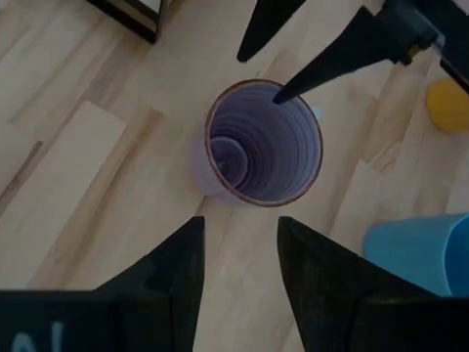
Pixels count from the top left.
**If a robot told to pick up whichever of the pale blue-grey mug at pixel [418, 253] or the ribbed lavender mug at pixel [258, 141] is on the right grabbed the wrong one, which did it grab?**
The ribbed lavender mug

**In a left-right flipped copy of this image, is the pale blue-grey mug at pixel [418, 253] to the left or right of the gripper?**
Left

